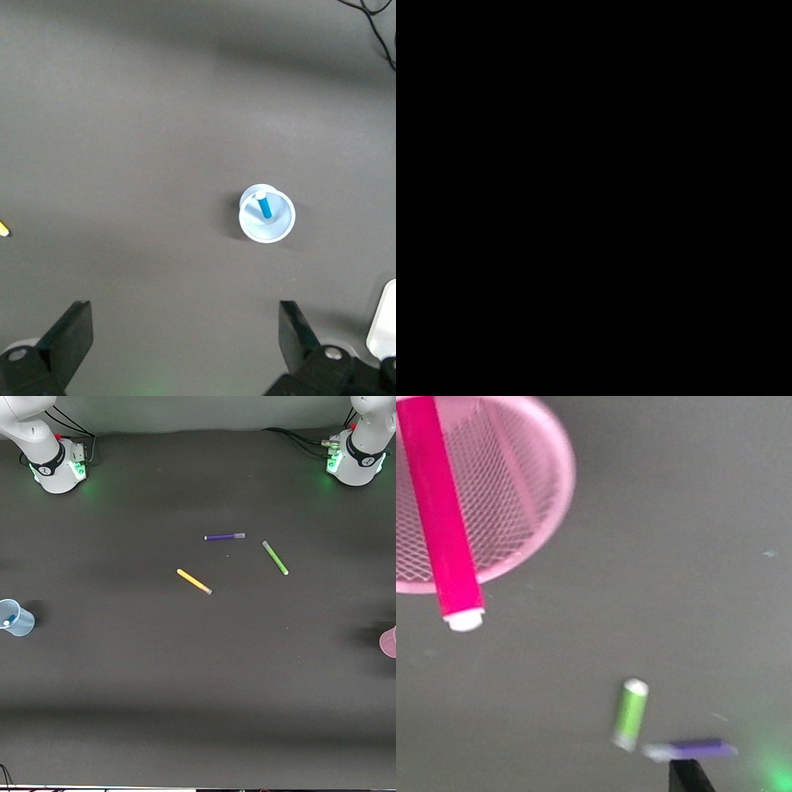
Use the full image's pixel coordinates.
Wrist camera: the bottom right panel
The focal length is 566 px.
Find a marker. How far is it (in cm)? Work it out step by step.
Pixel: (435, 505)
Endpoints: (419, 519), (460, 510)
Size in the image = sqrt((460 - 419)^2 + (519 - 510)^2) = 42 px
Actual size ≈ 1.4 cm
Depth = focal length * actual size / size in the image = 566 * 1.4 / 42 = 18.9 cm
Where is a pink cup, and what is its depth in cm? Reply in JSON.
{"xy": [495, 431], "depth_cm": 23.7}
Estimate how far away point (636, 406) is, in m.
0.29
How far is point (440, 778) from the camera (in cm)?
57.4
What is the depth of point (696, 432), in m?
0.32
